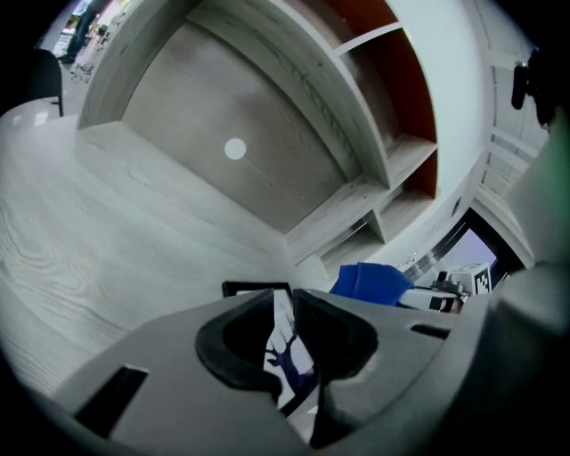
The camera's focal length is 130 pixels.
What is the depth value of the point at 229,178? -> approximately 32.4cm
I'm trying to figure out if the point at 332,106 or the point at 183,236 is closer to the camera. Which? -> the point at 183,236
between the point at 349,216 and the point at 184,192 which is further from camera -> the point at 349,216
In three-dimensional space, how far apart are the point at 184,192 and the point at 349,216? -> approximately 39.0cm
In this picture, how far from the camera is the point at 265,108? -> approximately 24.1cm
